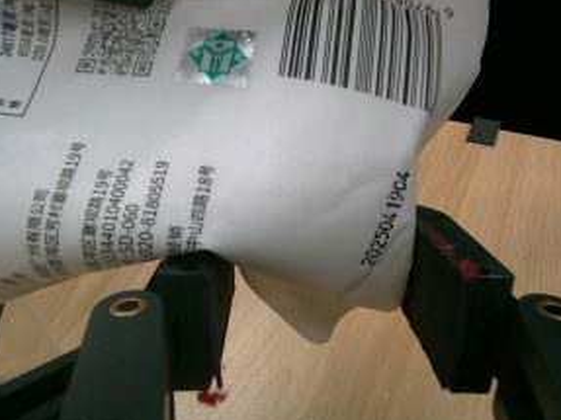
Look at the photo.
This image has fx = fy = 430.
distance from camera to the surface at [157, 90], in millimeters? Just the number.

71

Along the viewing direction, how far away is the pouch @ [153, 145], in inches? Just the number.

2.7

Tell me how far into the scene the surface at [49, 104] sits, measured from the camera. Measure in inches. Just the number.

3.0

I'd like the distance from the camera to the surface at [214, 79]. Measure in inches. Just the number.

2.8

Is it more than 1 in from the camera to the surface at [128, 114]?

yes

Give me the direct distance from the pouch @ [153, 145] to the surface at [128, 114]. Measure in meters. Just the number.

0.007

